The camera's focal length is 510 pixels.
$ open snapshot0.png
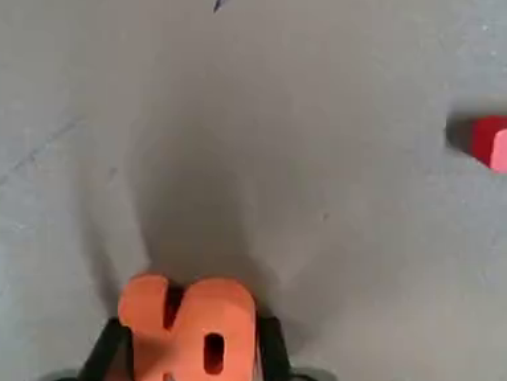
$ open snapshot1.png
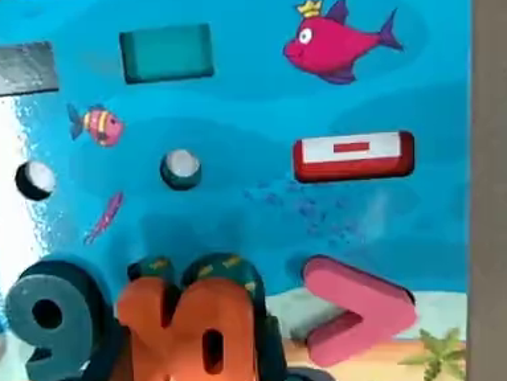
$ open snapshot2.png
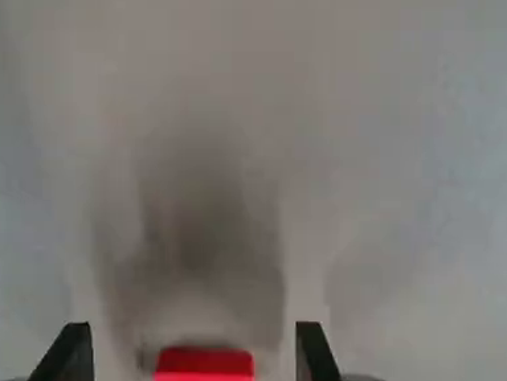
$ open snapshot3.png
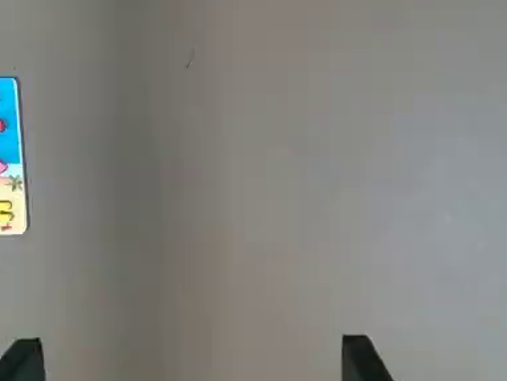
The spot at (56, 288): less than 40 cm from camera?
no

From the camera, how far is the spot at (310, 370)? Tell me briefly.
Looks like 63.4 cm.

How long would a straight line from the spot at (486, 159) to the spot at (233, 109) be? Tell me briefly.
approx 29.1 cm

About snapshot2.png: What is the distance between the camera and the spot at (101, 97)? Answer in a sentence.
The depth is 14.8 cm.

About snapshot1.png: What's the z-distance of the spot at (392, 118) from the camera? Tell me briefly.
14.5 cm from the camera.

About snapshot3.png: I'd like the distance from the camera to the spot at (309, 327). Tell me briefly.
Somewhere near 62.2 cm.

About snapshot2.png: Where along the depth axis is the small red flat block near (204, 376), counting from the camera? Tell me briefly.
Around 16.2 cm.

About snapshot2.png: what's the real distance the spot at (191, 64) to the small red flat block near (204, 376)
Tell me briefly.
About 9.6 cm.

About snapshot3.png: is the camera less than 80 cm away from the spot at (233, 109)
yes

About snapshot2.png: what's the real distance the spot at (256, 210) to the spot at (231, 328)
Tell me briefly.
approx 4.1 cm

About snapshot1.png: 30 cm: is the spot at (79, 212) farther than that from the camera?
no

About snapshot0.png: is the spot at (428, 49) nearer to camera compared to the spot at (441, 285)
yes

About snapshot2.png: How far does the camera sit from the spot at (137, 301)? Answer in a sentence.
Its depth is about 16.7 cm.

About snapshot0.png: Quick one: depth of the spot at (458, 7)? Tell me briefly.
12.9 cm.

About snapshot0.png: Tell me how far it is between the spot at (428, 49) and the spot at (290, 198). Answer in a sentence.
My estimate is 5.4 cm.

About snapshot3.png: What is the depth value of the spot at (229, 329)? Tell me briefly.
Estimated at 61.8 cm.

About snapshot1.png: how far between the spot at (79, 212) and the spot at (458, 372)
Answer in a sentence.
They're about 13.0 cm apart.

